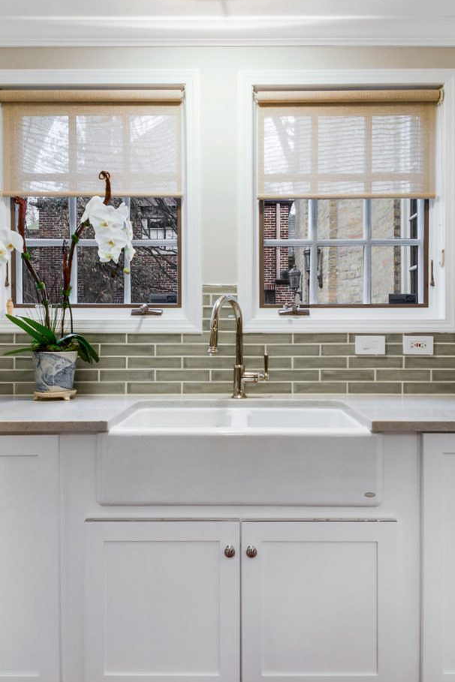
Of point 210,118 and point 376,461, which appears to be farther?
point 210,118

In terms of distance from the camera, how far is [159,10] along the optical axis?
1981 mm

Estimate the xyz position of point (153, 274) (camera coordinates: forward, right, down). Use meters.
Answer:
(2.27, -0.32, -0.29)

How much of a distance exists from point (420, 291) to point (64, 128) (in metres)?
1.66

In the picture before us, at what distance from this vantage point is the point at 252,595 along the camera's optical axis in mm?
1590

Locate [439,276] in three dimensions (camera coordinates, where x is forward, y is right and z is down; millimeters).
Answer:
(2211, 895, -273)

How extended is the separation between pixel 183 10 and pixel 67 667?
2326mm

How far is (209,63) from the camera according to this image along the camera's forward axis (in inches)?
83.2

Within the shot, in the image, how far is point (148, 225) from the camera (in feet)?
7.41

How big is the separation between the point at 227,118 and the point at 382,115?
2.12ft

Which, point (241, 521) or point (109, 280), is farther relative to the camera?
point (109, 280)

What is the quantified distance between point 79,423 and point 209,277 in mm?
863

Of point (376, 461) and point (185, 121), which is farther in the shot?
point (185, 121)

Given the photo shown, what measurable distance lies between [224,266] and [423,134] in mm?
997

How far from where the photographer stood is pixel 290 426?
2.05 meters

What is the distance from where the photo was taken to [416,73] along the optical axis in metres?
2.11

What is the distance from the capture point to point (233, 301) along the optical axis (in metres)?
1.99

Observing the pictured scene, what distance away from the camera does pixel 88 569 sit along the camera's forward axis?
160cm

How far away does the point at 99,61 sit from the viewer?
2.12 m

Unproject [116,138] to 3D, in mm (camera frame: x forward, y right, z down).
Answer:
(2154, -463, -848)

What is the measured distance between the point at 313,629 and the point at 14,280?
1766 millimetres
